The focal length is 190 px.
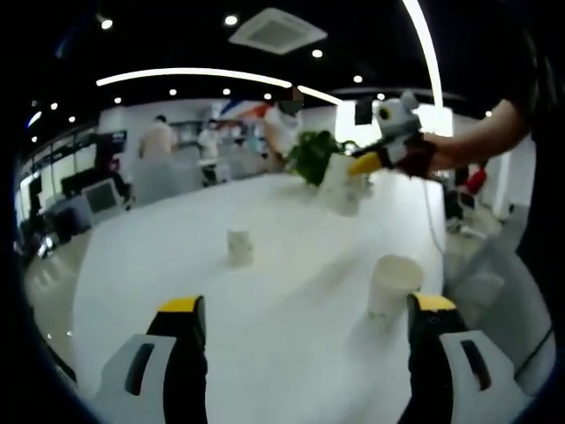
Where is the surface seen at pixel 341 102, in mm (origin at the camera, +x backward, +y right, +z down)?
(-4873, 1197, -3500)

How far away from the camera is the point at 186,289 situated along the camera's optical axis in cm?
30.2

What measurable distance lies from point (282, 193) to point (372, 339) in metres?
0.799

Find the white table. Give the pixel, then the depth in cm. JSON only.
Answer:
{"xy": [291, 353], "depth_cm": 20.8}

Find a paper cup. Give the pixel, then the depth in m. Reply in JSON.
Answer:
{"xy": [394, 284], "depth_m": 0.190}

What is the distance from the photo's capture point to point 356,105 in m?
2.081

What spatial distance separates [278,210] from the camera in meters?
0.706

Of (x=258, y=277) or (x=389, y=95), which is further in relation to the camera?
(x=389, y=95)

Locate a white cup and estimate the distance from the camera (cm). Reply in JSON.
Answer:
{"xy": [336, 178], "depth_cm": 25.8}

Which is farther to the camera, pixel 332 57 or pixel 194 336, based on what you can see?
pixel 332 57

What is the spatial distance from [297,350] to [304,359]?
0.058ft

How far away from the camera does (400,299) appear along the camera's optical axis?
0.188 metres

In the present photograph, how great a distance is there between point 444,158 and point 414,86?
15.661ft

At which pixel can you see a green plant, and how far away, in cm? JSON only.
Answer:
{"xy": [313, 153], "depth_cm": 75.8}

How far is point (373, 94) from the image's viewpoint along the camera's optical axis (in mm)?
4138

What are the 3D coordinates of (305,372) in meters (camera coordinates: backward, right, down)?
(-0.180, 0.005, 0.198)

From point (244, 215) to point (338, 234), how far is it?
0.341 m

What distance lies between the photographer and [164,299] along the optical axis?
26.5cm

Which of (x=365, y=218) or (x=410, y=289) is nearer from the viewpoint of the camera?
(x=410, y=289)

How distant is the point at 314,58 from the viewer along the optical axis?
108.69 inches

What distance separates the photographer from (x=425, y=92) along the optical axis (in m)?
3.122

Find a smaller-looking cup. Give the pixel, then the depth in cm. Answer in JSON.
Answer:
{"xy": [240, 246], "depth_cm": 37.3}
